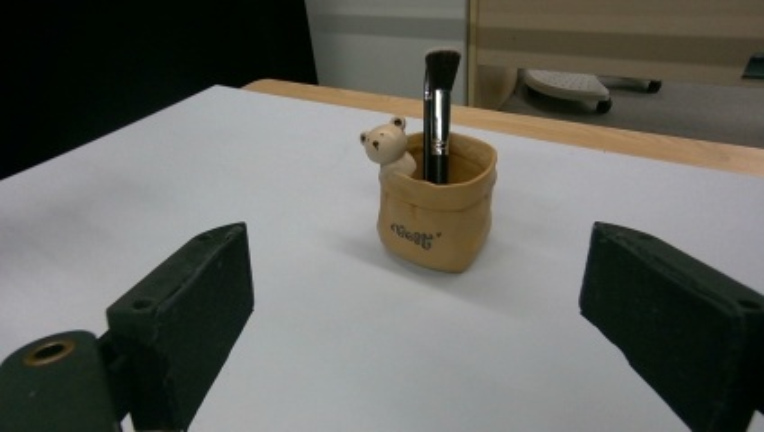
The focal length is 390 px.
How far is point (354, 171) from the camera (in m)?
0.402
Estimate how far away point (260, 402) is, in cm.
21.9
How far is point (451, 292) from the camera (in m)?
0.266
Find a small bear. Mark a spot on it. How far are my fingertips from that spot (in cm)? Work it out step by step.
Where the fingertips would meet: at (411, 238), depth ≈ 11.2 cm
Small bear: at (386, 139), depth ≈ 24.0 cm
Ahead = object depth − fingertip depth = 24.0 − 11.2 = 12.8 cm
Right of the fingertips ≈ -0.5 cm
Down from the fingertips ≈ -5.3 cm
Straight-line distance = √(ahead² + right² + down²) = √(12.8² + (-0.5)² + (-5.3)²) = 13.9 cm
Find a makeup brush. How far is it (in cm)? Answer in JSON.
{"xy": [442, 58], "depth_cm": 26.4}
